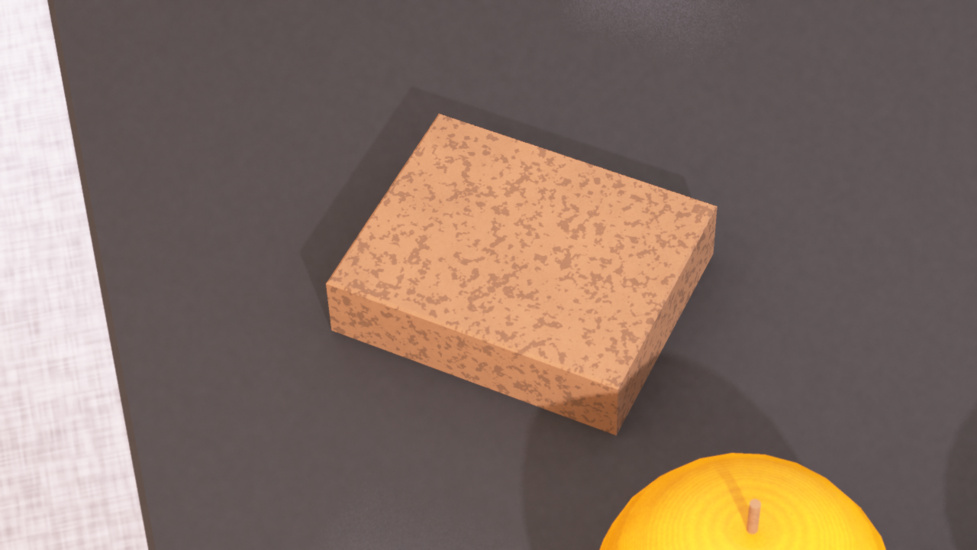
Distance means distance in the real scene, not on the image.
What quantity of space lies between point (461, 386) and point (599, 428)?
0.040m

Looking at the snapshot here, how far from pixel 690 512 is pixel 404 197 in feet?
0.509

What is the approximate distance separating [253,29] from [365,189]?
76mm

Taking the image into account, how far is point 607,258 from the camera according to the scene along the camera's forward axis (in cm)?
61.7

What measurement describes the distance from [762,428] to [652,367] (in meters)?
0.034

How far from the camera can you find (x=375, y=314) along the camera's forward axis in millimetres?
615

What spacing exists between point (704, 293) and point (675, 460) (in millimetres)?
57

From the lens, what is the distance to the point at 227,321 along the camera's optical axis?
2.081 feet

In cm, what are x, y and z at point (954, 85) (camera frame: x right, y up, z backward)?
(13.9, 5.6, -68.5)

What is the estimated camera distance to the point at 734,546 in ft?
1.664

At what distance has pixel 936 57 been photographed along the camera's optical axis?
69.3 centimetres

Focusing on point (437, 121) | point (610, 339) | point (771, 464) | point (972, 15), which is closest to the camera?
point (771, 464)

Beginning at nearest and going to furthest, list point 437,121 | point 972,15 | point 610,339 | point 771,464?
point 771,464
point 610,339
point 437,121
point 972,15

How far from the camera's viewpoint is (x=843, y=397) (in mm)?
613

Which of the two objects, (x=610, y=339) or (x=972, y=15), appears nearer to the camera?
(x=610, y=339)

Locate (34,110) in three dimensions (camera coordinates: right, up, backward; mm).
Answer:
(-360, 131, -1829)

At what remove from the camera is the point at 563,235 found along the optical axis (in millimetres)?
623

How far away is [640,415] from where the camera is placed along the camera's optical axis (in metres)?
0.611

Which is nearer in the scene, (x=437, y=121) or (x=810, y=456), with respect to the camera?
(x=810, y=456)

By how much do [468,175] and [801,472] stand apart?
0.152 metres

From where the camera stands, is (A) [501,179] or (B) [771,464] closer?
(B) [771,464]

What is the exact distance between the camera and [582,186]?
0.634 meters

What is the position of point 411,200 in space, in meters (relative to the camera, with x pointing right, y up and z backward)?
(-0.021, 0.020, -0.632)
